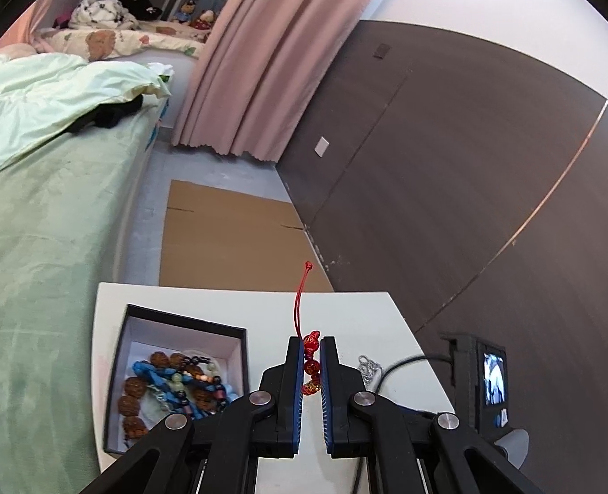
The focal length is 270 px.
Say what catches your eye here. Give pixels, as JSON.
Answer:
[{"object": "red cord", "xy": [310, 365]}]

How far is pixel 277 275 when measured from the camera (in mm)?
1065

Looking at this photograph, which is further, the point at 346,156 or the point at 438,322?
the point at 346,156

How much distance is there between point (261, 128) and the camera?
5.079ft

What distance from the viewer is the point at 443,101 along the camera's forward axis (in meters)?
0.785

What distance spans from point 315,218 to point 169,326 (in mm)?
1182

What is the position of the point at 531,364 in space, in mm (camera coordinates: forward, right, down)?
(450, 565, 272)

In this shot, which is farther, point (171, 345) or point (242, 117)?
point (242, 117)

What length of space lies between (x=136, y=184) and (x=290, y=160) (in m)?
1.109

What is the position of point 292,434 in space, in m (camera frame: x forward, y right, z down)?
(0.061, -0.003, 0.050)

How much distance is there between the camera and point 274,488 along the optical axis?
16.7cm

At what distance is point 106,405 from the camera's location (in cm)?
12.2

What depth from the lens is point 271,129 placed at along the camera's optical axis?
1.556 meters

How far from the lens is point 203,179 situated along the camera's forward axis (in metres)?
1.348

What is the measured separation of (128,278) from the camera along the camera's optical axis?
73.4 centimetres

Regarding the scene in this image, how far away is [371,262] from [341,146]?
1.993ft

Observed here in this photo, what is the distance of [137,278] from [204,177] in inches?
30.19

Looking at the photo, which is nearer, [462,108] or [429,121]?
[462,108]
